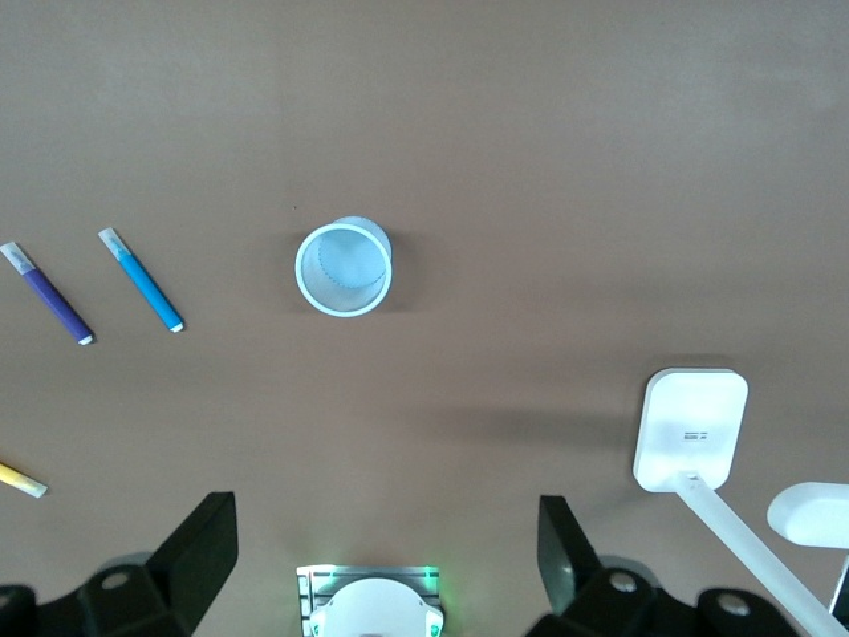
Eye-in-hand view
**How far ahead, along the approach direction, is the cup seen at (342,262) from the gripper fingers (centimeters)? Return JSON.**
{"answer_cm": 42.3}

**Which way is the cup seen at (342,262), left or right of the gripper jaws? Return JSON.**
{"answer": "left"}

